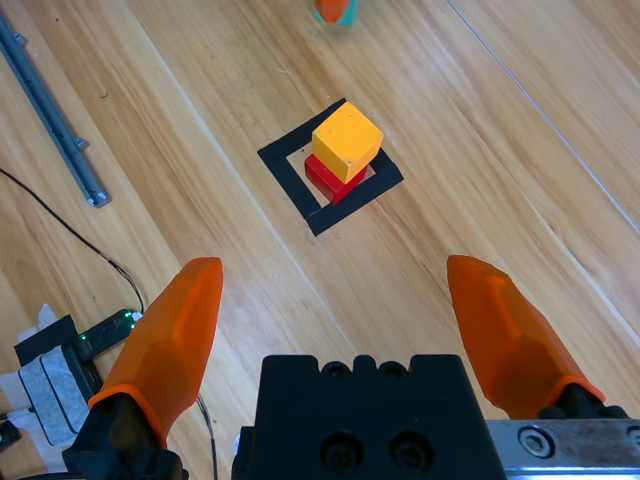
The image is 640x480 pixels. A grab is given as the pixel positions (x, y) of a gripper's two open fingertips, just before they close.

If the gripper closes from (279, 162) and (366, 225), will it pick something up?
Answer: No

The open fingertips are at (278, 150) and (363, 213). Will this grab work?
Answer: No

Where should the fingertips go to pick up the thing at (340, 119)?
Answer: [[301, 122], [386, 183]]

